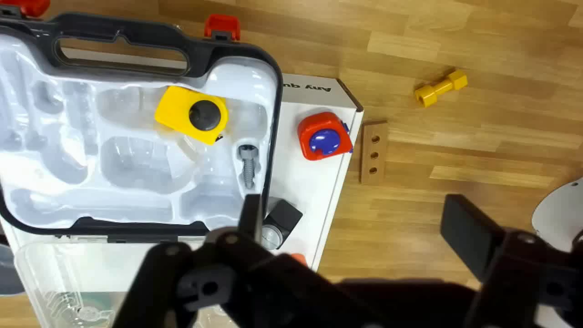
Q1. Where along the depth axis is the yellow peg at (441, 88), counting from the camera?
A1. 0.494m

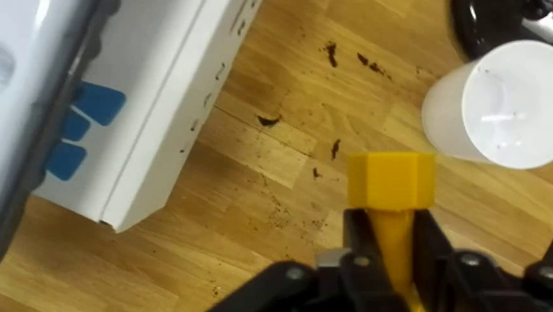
Q2. Where along the depth axis is the small yellow-orange peg at (391, 181), counting from the camera?
A2. 0.159m

